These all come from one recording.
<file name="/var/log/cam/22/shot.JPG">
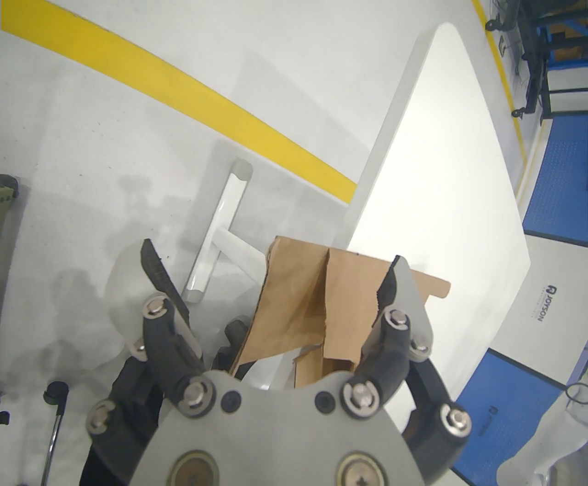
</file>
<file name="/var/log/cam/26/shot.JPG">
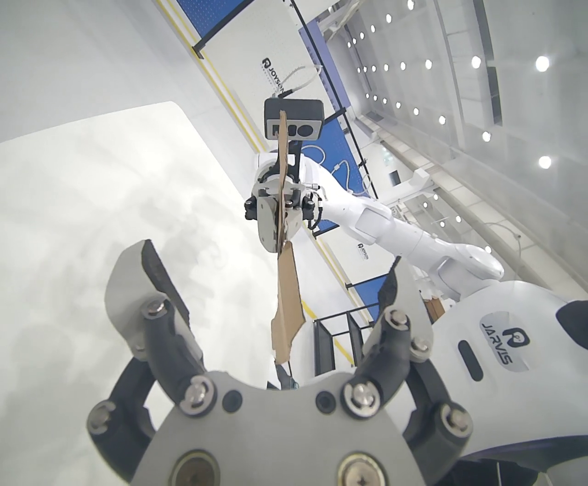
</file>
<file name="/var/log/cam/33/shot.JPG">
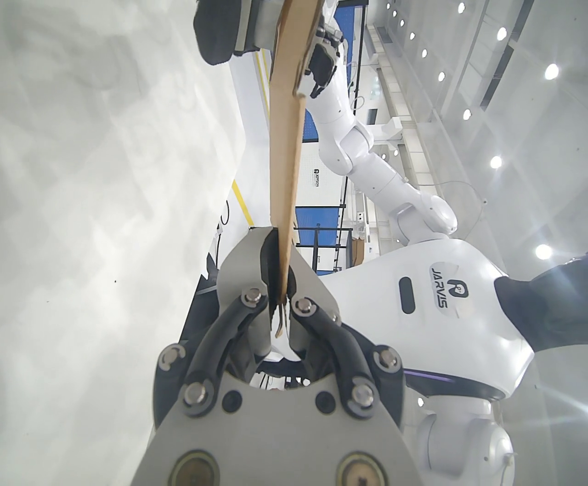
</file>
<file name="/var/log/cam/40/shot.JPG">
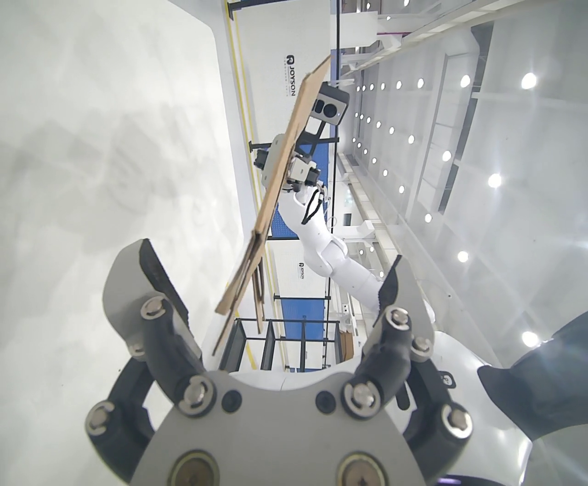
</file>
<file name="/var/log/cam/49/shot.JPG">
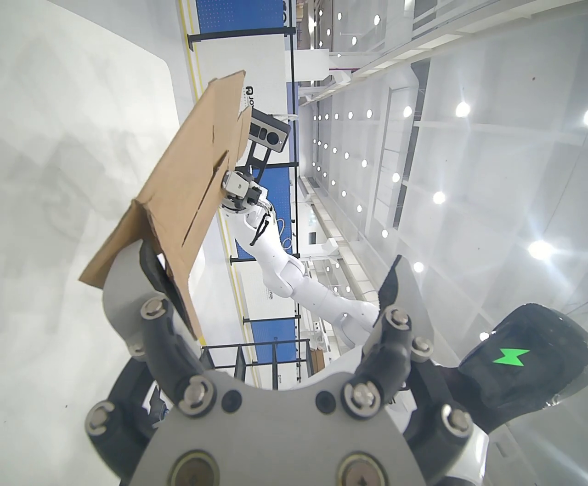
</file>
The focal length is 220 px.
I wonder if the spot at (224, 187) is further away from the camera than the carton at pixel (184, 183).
Yes.
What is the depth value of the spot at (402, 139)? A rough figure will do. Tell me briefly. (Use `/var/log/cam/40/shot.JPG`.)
About 517 centimeters.
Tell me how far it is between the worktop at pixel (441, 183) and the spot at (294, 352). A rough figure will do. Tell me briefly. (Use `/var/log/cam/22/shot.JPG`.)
The distance is about 20 centimeters.
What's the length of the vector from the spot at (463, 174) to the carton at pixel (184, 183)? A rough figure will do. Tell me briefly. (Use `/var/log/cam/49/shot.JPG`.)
~416 centimeters
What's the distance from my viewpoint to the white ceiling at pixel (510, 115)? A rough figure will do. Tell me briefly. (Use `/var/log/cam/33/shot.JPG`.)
Roughly 297 centimeters.
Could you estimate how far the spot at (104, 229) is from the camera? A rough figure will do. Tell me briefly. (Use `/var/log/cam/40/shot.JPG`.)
It's roughly 24 centimeters from the lens.
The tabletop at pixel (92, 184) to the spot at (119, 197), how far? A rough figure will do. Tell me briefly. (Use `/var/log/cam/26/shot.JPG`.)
Best guess: 4 centimeters.
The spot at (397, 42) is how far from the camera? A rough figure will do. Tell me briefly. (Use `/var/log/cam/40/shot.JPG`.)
About 408 centimeters from the camera.
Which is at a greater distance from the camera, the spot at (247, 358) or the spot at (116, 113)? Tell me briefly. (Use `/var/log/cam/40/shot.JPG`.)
The spot at (247, 358) is more distant.
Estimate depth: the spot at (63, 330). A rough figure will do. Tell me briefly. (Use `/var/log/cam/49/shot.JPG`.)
Roughly 23 centimeters.
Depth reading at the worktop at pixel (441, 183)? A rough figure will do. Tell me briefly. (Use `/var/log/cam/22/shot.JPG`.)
Looks like 20 centimeters.
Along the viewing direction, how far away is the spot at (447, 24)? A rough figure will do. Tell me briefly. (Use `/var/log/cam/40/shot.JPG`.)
Roughly 317 centimeters from the viewpoint.
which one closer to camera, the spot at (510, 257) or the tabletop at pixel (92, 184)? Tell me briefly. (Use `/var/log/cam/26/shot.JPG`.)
The tabletop at pixel (92, 184) sits closer.
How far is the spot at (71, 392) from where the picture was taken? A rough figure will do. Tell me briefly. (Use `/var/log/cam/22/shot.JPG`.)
The depth is 62 centimeters.
